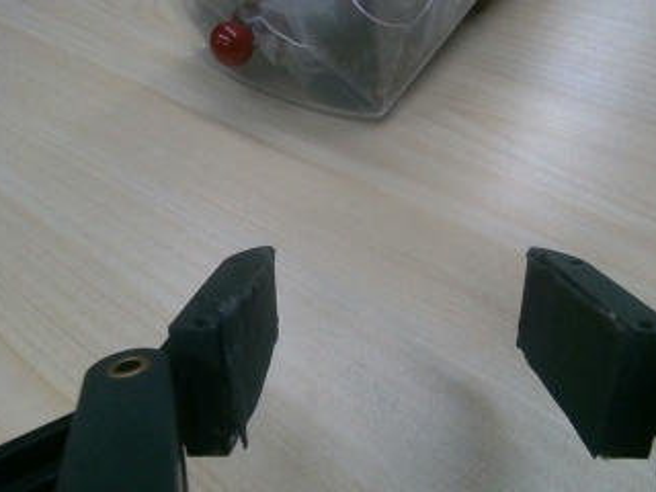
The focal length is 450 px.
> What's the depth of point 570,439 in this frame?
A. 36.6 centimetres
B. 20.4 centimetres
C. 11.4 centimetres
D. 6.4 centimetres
C. 11.4 centimetres
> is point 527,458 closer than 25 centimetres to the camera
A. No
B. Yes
B. Yes
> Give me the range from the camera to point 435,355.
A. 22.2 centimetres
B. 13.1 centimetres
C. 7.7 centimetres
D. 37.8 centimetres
B. 13.1 centimetres
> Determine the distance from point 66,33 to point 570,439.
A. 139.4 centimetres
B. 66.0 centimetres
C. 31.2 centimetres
C. 31.2 centimetres
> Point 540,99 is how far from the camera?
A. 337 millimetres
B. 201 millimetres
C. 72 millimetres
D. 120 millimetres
B. 201 millimetres
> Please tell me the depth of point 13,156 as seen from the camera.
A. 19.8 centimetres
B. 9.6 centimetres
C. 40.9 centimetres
A. 19.8 centimetres
